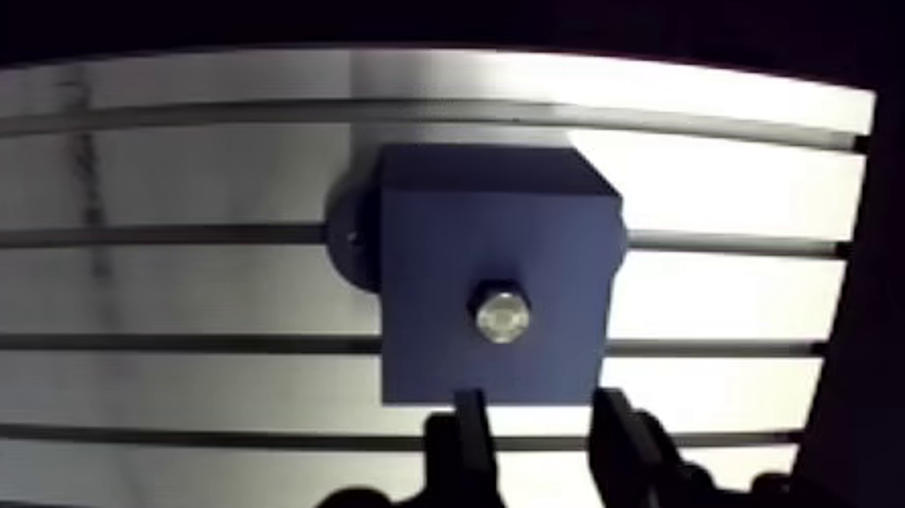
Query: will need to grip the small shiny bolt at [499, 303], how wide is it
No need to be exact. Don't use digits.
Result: eighteen millimetres
